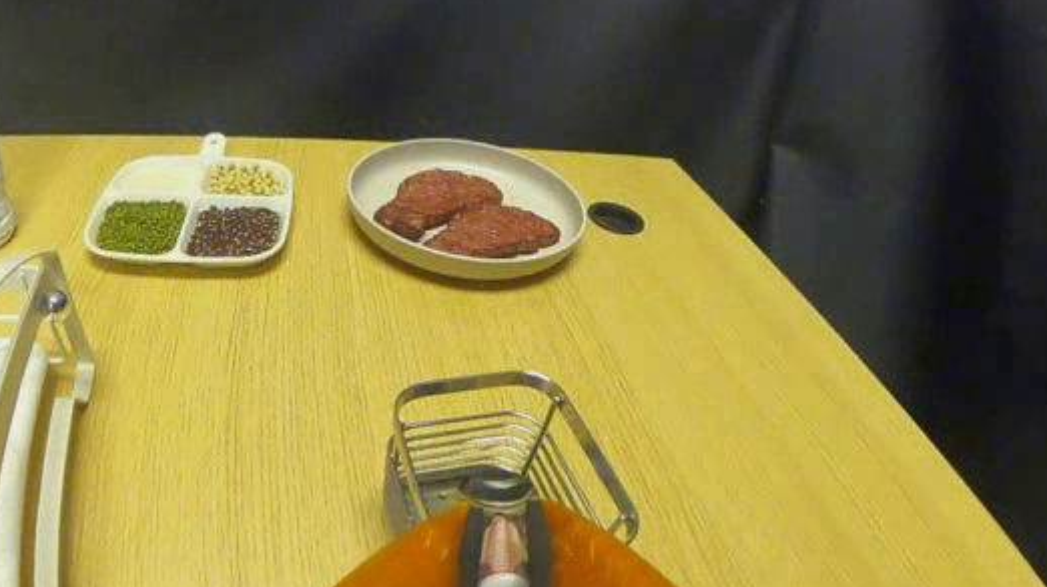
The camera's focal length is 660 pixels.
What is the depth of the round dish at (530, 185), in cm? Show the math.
Actual size ~ 20.9 cm
Edges: (347, 184), (580, 235)
Size in the image = sqrt((580 - 347)**2 + (235 - 184)**2) = 239 px
Distance = focal length * actual size / size in the image = 660 * 20.9 / 239 = 57.7 cm
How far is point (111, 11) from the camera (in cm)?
61.0
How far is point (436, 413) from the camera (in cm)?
37.2
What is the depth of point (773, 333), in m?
0.511
